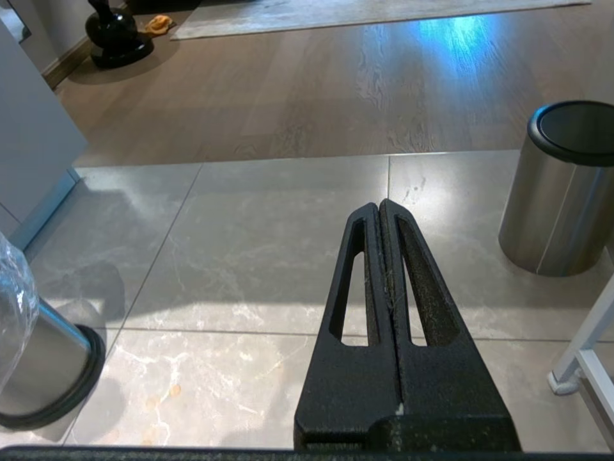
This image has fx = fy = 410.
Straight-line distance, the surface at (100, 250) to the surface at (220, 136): 0.53 meters.
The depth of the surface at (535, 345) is 0.74 meters.
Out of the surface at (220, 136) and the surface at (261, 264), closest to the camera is the surface at (261, 264).
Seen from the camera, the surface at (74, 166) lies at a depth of 1.45 meters.
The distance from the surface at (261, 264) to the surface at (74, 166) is 0.85 meters.
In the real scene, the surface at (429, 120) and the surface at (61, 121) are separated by 1.09 meters, point to point.
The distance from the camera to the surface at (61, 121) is 1.24 meters.
